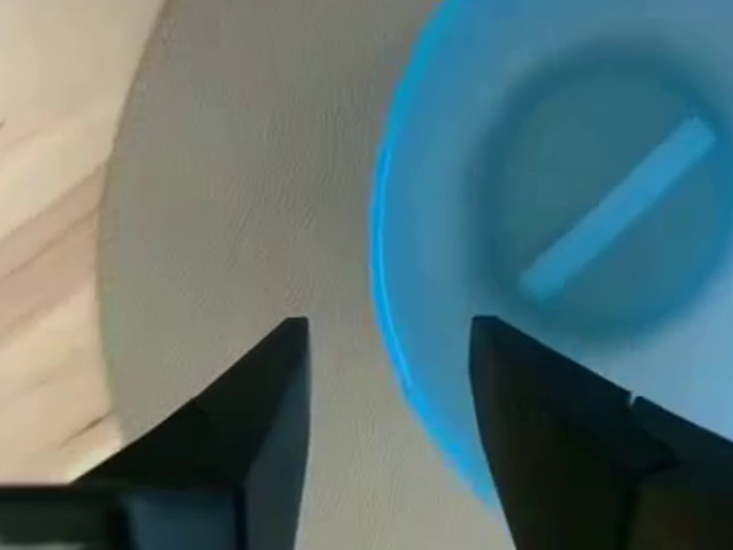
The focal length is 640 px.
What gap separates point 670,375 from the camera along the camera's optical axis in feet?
0.72

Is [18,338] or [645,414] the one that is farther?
[18,338]

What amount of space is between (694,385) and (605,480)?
0.18 meters

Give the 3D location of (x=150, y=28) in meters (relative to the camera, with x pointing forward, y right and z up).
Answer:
(0.183, -0.064, 0.073)

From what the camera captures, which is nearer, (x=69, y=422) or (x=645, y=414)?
(x=645, y=414)

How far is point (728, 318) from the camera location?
0.713ft

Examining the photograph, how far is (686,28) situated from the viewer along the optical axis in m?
0.19

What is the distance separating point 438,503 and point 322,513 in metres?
0.04

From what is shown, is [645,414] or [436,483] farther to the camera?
[436,483]

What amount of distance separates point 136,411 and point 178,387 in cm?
1.5

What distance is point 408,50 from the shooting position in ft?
0.63

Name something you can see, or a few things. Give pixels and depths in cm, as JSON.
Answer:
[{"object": "pale bar", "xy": [625, 206], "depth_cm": 20.6}]

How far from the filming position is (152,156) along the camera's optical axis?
0.19m

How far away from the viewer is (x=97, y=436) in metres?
0.20

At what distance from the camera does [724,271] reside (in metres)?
0.21

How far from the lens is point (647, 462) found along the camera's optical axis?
6.3 cm

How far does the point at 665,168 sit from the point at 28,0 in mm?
200

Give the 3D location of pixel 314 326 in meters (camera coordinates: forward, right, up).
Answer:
(0.204, -0.017, -0.016)
